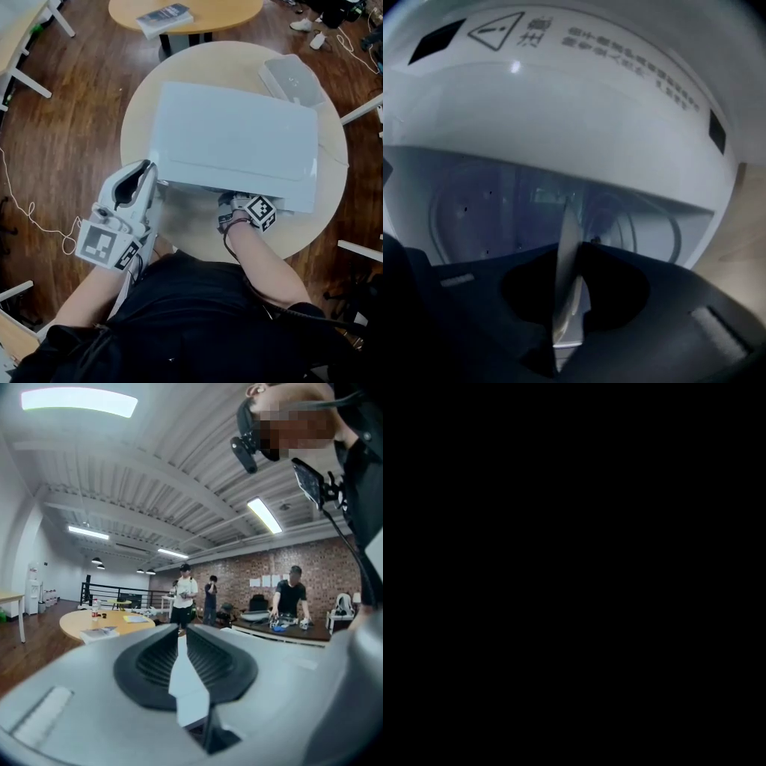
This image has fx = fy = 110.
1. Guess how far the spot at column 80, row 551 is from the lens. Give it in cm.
349 centimeters, roughly.
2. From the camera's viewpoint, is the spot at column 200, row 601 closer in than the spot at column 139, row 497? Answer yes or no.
no
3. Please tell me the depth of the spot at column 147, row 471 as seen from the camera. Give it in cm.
The depth is 109 centimeters.
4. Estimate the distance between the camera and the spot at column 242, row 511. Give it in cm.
Depth: 221 centimeters.
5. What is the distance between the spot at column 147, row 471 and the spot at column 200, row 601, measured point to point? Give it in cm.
roughly 414 centimeters
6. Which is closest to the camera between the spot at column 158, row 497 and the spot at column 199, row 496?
Closer: the spot at column 199, row 496
